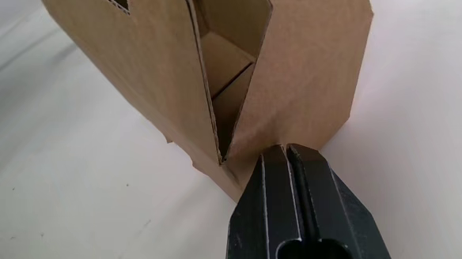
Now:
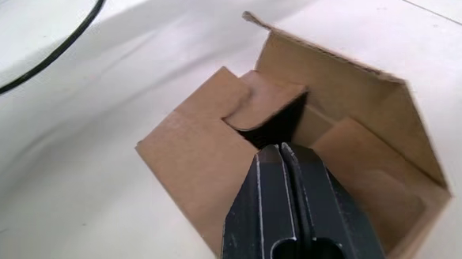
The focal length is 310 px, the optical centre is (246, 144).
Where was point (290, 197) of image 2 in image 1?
on the gripper
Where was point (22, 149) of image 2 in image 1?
out of view
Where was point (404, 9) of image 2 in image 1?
out of view
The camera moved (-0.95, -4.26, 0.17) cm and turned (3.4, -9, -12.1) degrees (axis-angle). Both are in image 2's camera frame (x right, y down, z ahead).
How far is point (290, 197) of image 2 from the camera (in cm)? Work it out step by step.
Same point in image 1: it moves with the camera, so can't triangulate
Depth ≈ 6.8 cm
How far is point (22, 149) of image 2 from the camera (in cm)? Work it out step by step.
Same point in image 1: out of view, so can't triangulate
Depth ≈ 25.2 cm
